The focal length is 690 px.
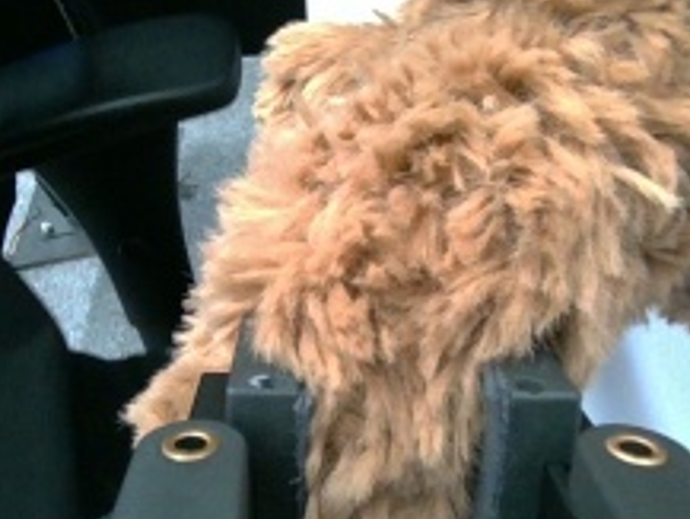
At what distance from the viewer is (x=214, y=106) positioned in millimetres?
409

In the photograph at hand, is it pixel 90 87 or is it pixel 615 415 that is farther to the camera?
pixel 90 87

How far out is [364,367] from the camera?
0.08 m

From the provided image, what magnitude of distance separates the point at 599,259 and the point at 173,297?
50.3 centimetres

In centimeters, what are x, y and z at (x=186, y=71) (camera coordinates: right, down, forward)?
(-9.4, -11.0, 40.4)

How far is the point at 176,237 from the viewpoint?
0.52m

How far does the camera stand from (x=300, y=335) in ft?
0.26

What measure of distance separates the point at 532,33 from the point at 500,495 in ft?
0.18

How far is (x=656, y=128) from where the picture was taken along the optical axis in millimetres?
82

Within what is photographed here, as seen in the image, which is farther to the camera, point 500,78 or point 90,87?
point 90,87

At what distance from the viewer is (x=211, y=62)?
0.41 m

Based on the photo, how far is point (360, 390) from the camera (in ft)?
0.26

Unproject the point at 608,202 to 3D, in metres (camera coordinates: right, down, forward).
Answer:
(0.029, -0.006, 0.079)

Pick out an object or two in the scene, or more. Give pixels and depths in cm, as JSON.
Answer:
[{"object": "leg", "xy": [395, 316], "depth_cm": 7.9}, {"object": "black chair armrest", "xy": [77, 84], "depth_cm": 41.1}]

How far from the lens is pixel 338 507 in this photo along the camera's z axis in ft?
0.26

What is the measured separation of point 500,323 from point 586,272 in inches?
0.47

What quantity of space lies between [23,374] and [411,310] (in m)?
0.30

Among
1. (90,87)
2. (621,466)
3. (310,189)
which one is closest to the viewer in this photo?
(621,466)
